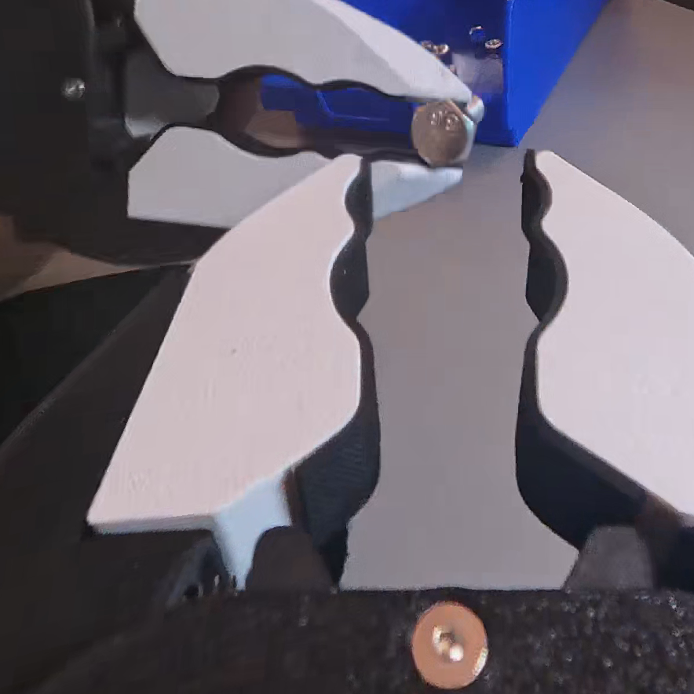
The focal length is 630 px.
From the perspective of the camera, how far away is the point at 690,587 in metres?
0.065

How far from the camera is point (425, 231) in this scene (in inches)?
14.10

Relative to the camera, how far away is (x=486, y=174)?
37.3cm

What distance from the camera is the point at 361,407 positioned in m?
0.078

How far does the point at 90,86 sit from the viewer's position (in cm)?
16.9
